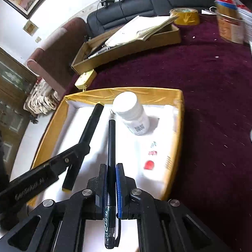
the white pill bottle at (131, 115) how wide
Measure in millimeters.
32 millimeters
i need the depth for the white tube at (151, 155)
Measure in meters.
0.131 meters
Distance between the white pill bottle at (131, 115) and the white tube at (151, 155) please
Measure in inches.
1.9 inches
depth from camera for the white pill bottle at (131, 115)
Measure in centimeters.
13.9 centimeters
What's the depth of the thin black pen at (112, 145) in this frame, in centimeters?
13.8 centimeters
